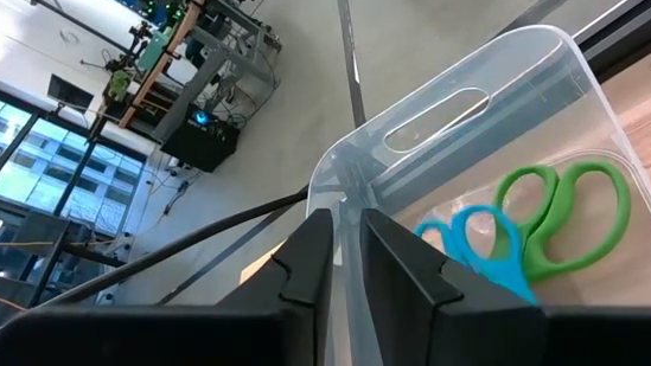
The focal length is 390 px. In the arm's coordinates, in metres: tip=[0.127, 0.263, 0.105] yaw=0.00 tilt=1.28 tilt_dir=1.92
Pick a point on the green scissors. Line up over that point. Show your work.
Green scissors: at (538, 229)
Going straight down, the gripper lands at: (552, 328)
Gap right in the picture: about 0.015 m, ignoring height (the point only appears left of the landing spot because of the viewpoint)
Gap up in the picture: about 0.042 m
Picture right, in the arm's axes = (cos(yaw), sin(yaw)) = (cos(0.00), sin(0.00)) = (1.000, 0.000)
Picture up, in the arm's axes = (-sin(yaw), cos(yaw)) = (0.000, 1.000)
Move = gap right * picture right + gap up * picture up = 0.015 * (1.000, 0.000) + 0.042 * (0.000, 1.000) = (0.015, 0.042) m
Target = tip + move = (0.127, 0.263) + (0.015, 0.042) = (0.142, 0.305) m
Distance to move = sqrt(0.015^2 + 0.042^2) = 0.045 m
Lined up to begin with (within 0.02 m)? 0.045 >= 0.02, so no
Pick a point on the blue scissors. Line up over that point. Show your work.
Blue scissors: at (502, 270)
Going straight down, the gripper lands at: (552, 328)
Gap right in the picture: about -0.007 m
Gap up in the picture: about 0.026 m
Picture right, in the arm's axes = (cos(yaw), sin(yaw)) = (cos(0.00), sin(0.00)) = (1.000, 0.000)
Picture up, in the arm's axes = (-sin(yaw), cos(yaw)) = (0.000, 1.000)
Move = gap right * picture right + gap up * picture up = -0.007 * (1.000, 0.000) + 0.026 * (0.000, 1.000) = (-0.007, 0.026) m
Target = tip + move = (0.127, 0.263) + (-0.007, 0.026) = (0.120, 0.289) m
Distance to move = sqrt((-0.007)^2 + 0.026^2) = 0.027 m
Lined up to begin with (within 0.02 m)? 0.027 >= 0.02, so no
